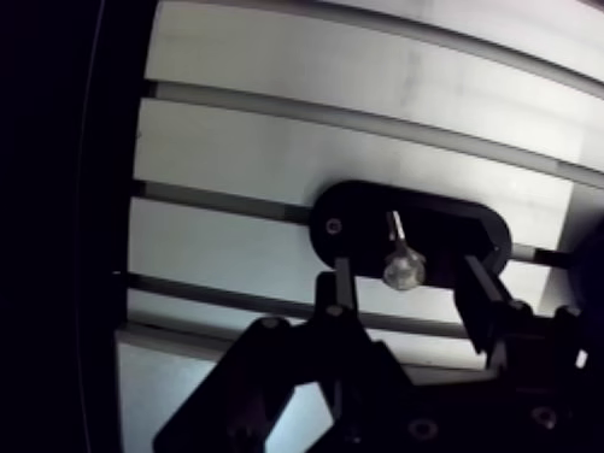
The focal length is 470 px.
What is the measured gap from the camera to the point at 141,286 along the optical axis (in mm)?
238

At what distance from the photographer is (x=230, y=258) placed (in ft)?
0.755

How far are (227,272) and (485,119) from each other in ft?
0.494

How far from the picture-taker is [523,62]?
210mm

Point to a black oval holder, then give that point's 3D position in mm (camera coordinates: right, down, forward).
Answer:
[353,217], at (24, -4, 216)

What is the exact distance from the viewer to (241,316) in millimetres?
238

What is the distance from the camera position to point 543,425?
0.245ft

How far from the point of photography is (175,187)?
22.8 cm

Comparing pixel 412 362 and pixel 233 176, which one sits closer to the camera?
pixel 233 176

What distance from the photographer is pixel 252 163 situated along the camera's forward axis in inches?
8.61

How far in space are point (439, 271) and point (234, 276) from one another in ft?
0.334

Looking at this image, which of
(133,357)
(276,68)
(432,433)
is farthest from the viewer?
(133,357)

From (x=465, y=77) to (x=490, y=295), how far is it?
11.8 centimetres

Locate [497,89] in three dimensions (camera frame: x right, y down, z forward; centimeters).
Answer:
(9.6, -6.9, 20.9)

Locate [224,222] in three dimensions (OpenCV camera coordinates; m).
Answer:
(-0.038, -0.002, 0.226)

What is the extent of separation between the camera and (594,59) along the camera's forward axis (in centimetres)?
20.3

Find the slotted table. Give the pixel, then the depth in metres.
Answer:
(299, 145), 0.217 metres

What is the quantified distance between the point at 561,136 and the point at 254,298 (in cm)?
18.5

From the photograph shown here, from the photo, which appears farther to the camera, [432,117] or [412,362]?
[412,362]
